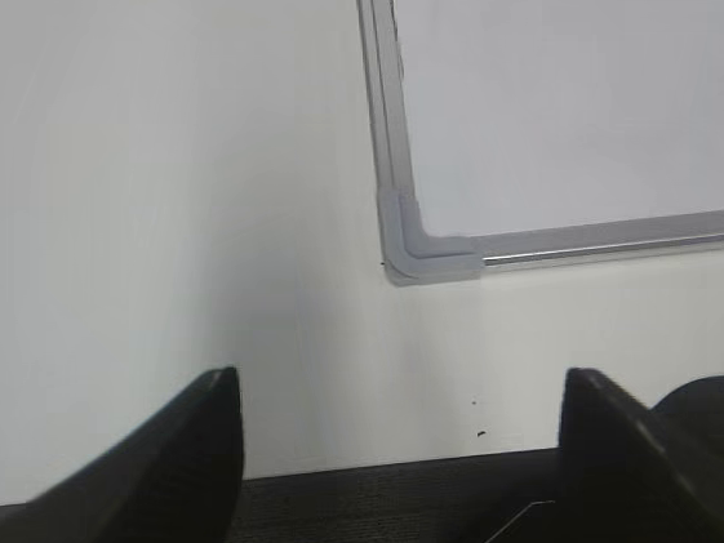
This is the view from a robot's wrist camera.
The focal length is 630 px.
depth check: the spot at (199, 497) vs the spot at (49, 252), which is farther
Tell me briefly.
The spot at (49, 252), by depth.

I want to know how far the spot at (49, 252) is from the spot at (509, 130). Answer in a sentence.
That's roughly 0.249 metres.

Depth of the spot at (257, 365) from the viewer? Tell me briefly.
0.314 metres.

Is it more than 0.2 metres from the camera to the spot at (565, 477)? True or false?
False

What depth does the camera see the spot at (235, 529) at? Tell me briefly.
Estimated at 0.298 metres.

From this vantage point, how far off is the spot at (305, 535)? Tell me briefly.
Looks like 0.295 metres.

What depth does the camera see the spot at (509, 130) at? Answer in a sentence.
The spot at (509, 130) sits about 0.334 metres away.

